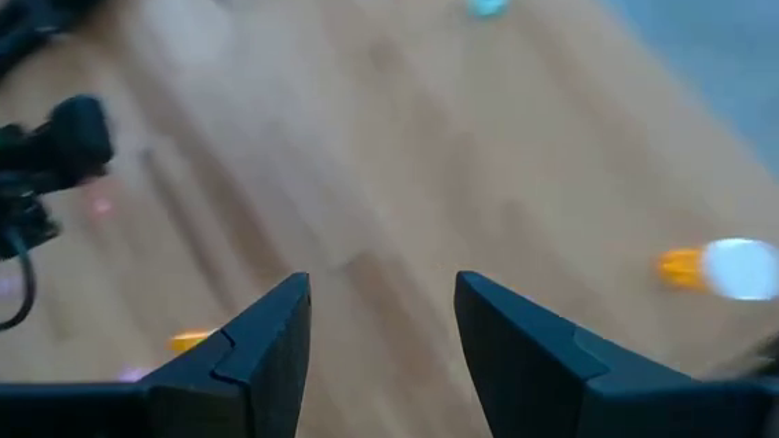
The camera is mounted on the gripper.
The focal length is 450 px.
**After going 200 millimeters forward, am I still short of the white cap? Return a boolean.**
false

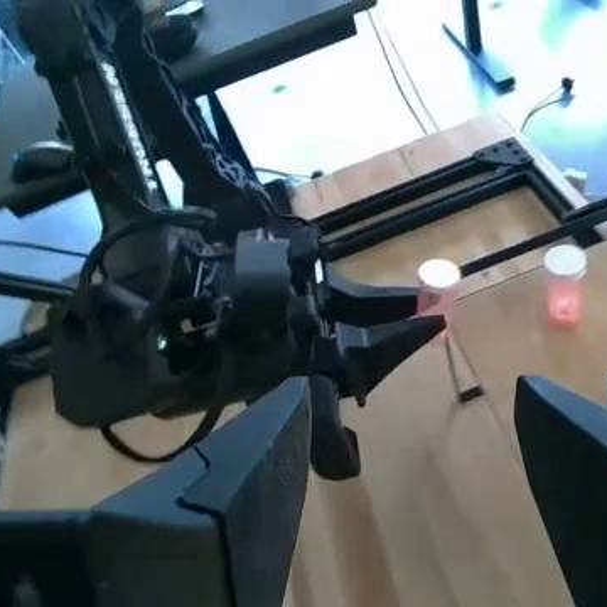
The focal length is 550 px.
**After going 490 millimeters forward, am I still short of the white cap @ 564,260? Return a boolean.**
false

